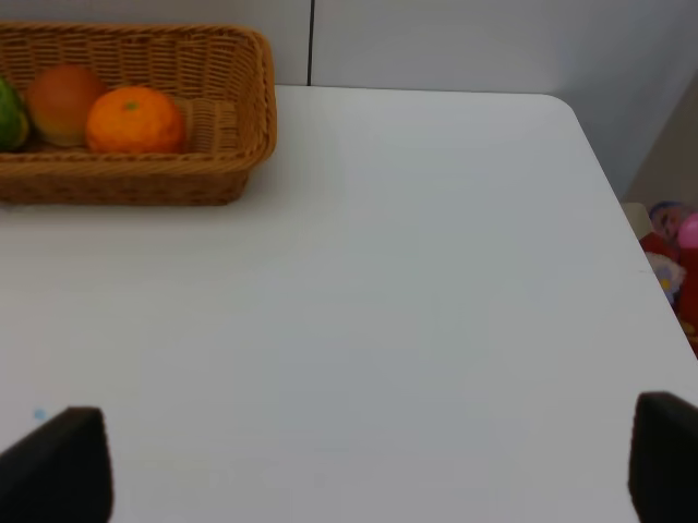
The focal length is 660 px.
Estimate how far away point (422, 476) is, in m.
0.398
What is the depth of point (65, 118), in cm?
52.4
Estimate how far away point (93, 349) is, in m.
0.441
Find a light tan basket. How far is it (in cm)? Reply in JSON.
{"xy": [235, 121], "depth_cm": 59.9}
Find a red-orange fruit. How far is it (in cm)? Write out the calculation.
Location: (64, 100)
Opposite edges: (45, 138), (77, 65)
Apparent size = √((77 - 45)² + (138 - 65)²) = 80 px
Physical size ≈ 6.5 cm
Depth = focal length · physical size / apparent size = 660 · 6.5 / 80 = 53.6 cm
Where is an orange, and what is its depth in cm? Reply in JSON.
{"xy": [134, 121], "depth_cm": 50.0}
